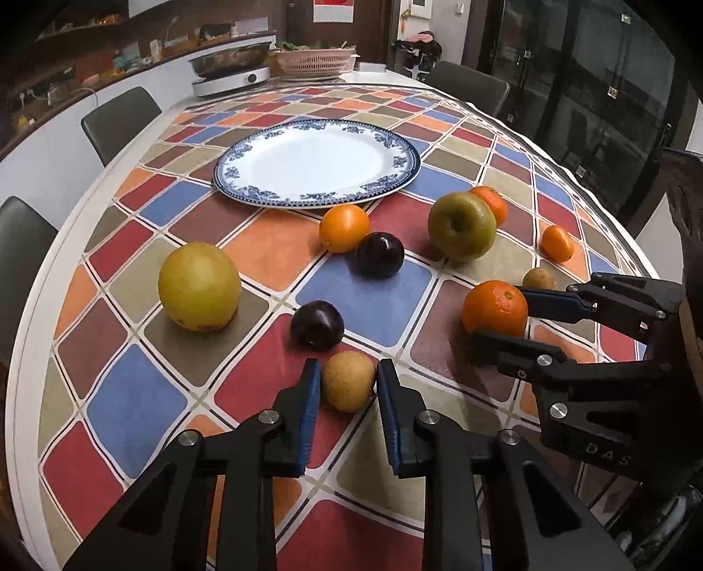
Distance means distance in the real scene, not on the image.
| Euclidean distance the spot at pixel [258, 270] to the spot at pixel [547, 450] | 0.221 meters. |
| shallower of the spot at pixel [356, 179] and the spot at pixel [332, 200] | The spot at pixel [332, 200]. |
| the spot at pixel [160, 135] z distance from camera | 0.378 meters. |
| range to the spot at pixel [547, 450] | 0.109 meters. |
